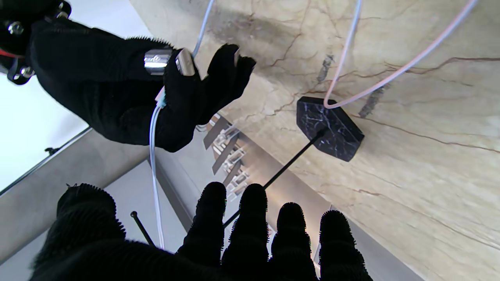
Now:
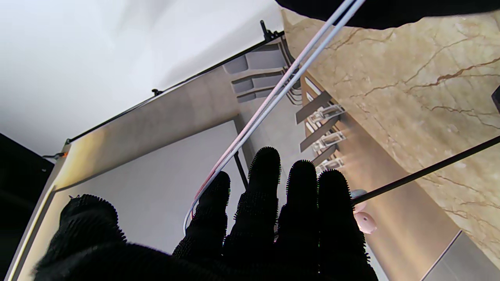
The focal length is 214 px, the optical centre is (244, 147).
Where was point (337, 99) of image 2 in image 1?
[231, 121]
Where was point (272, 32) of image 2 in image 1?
hidden
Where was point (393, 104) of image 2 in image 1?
[262, 126]
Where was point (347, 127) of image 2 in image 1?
[245, 142]
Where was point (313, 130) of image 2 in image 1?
[220, 152]
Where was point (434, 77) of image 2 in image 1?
[272, 110]
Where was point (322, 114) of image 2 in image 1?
[224, 136]
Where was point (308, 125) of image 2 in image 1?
[215, 148]
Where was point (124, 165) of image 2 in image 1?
[30, 243]
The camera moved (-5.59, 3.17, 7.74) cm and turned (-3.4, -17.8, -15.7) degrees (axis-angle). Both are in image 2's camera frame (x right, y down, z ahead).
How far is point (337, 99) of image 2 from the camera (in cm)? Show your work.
In image 1: (231, 121)
Lens distortion: small
With the camera's turn undone = (231, 121) rotated by (3.4, 17.8, 15.7) degrees = (308, 114)
Shift in x = 308 - 337 = -29 px
Pixels from centre = 308 - 244 = 64 px
Depth = (focal length × move right - pixels from centre × move ahead) / shift = (214 × (-5.59) - 64 × 7.74) / (-29) = (-1196.26 - 495.36) / (-29) = -1691.62 / (-29) = 58.3 cm
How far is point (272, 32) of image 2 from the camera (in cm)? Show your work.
In image 1: hidden, so can't triangulate
Estimated depth ≈ 87.2 cm
